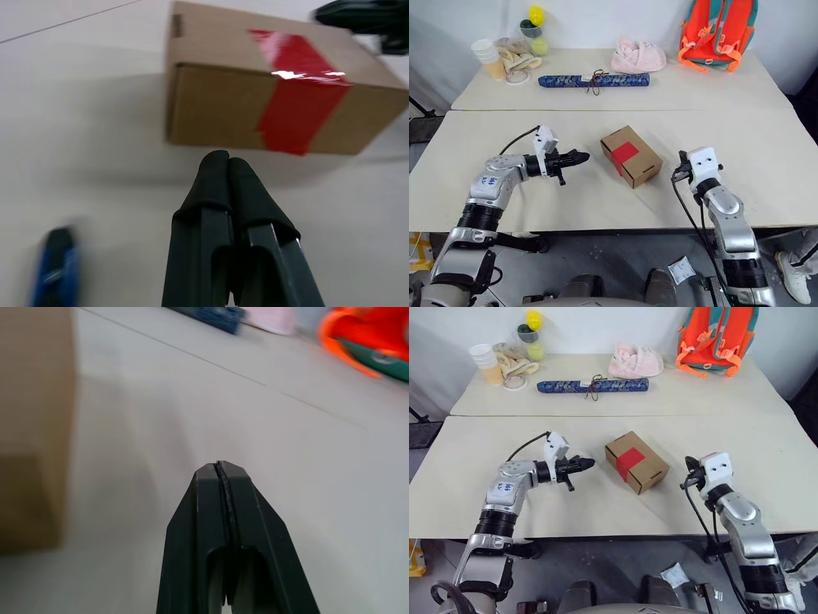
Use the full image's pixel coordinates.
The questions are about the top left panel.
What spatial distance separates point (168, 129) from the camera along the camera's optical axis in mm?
164

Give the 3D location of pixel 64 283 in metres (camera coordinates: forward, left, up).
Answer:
(0.102, 0.057, -0.053)

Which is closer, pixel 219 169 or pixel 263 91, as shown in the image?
pixel 219 169

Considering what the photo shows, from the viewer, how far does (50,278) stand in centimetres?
10.1

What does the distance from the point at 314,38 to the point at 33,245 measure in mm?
216

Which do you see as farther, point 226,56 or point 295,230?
point 226,56

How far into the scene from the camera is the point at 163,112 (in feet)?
0.610

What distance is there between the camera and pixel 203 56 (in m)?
0.135

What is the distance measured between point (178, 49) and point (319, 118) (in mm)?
95

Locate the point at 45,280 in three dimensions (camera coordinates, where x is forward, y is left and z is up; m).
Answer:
(0.101, 0.064, -0.051)

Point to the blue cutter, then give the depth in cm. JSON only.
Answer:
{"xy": [56, 272], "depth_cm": 10.3}

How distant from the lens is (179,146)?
0.549 ft

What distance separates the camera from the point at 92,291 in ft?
0.342

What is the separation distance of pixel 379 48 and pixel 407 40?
0.020m

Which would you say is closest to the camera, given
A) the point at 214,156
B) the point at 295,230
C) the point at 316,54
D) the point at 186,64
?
the point at 295,230

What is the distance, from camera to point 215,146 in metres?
0.171

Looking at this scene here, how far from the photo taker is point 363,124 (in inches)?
6.56

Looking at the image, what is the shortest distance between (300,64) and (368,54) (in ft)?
0.255

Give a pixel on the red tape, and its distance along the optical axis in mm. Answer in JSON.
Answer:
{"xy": [300, 96], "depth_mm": 143}
